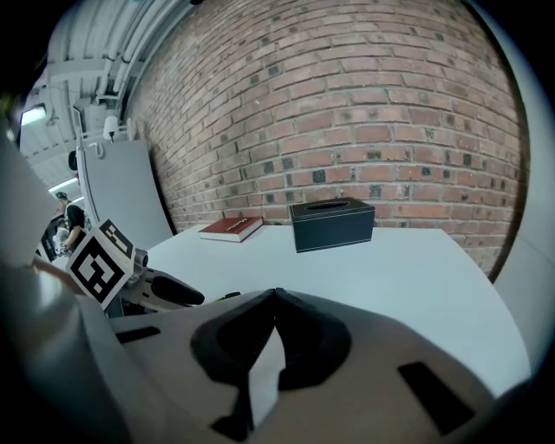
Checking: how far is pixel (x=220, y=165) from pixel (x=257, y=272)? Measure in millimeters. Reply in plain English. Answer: Straight-line distance, pixel (x=220, y=165) to pixel (x=257, y=272): 499 millimetres.
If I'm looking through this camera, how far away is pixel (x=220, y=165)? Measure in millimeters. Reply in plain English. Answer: The camera sees pixel (x=220, y=165) at a depth of 537 millimetres.
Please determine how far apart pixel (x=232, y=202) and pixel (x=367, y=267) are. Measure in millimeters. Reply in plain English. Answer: A straight line from pixel (x=232, y=202) to pixel (x=367, y=267) would be 566 millimetres long.
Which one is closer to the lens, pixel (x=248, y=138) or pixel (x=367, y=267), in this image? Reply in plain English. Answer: Pixel (x=248, y=138) and pixel (x=367, y=267) differ in depth, and the closer of them is pixel (x=367, y=267).
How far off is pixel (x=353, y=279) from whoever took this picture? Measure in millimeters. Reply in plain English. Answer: The camera is separated from pixel (x=353, y=279) by 212 millimetres.
